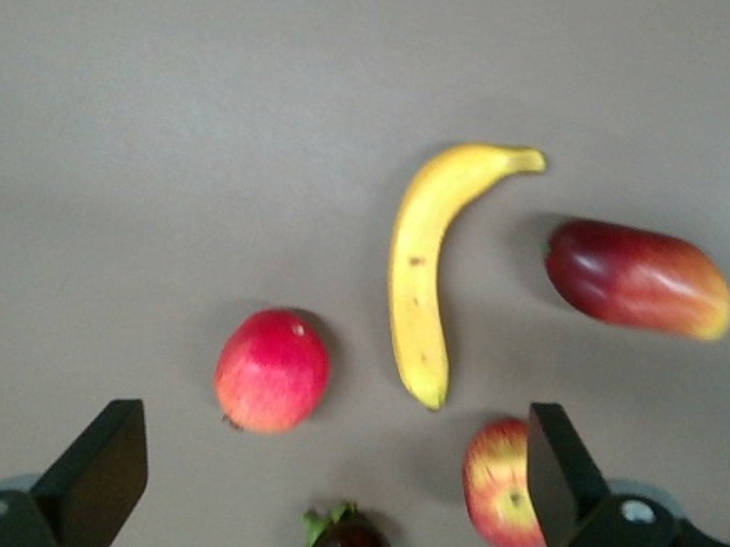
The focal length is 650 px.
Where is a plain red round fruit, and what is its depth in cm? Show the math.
Location: (273, 372)
Endpoints: (227, 418), (314, 331)
Size in the image = √((314 − 227)² + (418 − 331)²) = 123 px
Real size ≈ 7.9 cm
Depth = focal length × real size / size in the image = 650 × 7.9 / 123 = 41.7 cm
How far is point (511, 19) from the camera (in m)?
0.456
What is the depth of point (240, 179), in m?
0.482
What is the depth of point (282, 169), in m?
0.478
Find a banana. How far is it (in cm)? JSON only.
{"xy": [469, 168], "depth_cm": 43.2}
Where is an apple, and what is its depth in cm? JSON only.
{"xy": [499, 509], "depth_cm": 40.0}
